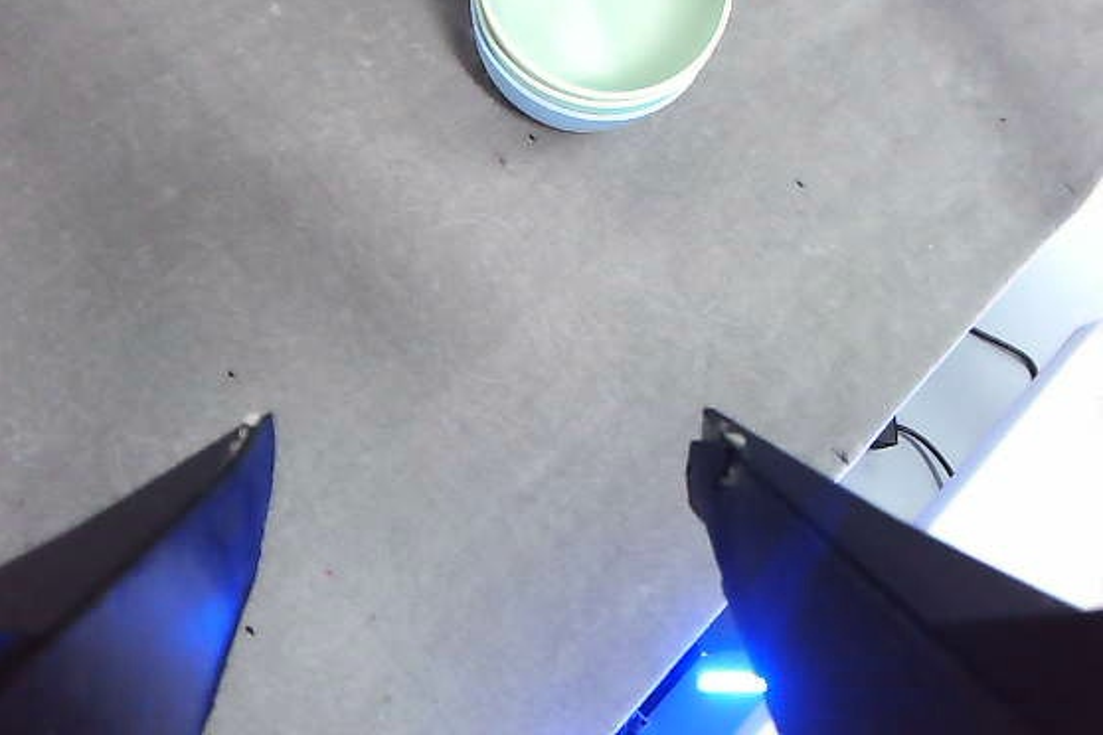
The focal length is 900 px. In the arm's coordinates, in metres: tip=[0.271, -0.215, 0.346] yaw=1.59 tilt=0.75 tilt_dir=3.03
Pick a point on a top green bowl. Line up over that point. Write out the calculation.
Top green bowl: pixel (613, 18)
Spot straight below the gripper: (410, 573)
Error right in the picture ≈ 0.111 m
Error up in the picture ≈ 0.309 m
Picture right, in the arm's axes = (cos(yaw), sin(yaw)) = (cos(1.59), sin(1.59)) = (-0.019, 1.000)
Picture up, in the arm's axes = (-sin(yaw), cos(yaw)) = (-1.000, -0.019)
Move = error right × picture right + error up × picture up = 0.111 × (-0.019, 1.000) + 0.309 × (-1.000, -0.019) = (-0.311, 0.105) m
Target = tip + move = (0.271, -0.215) + (-0.311, 0.105) = (-0.040, -0.110) m
Distance to move = √((-0.311)² + 0.105²) = 0.328 m
Already lined up (within 0.02 m)? 0.328 ≥ 0.02, so no
